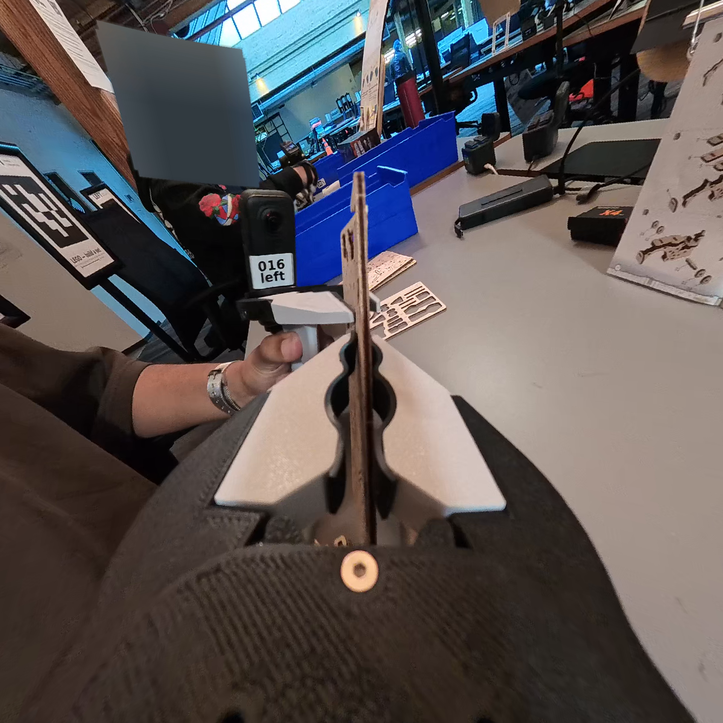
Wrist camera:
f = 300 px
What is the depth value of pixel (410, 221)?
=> 552 millimeters
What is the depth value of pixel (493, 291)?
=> 348 millimeters
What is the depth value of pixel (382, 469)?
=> 74 millimeters
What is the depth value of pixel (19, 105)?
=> 3545 millimeters
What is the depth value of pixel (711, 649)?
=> 122 millimeters
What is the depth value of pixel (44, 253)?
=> 3071 millimeters
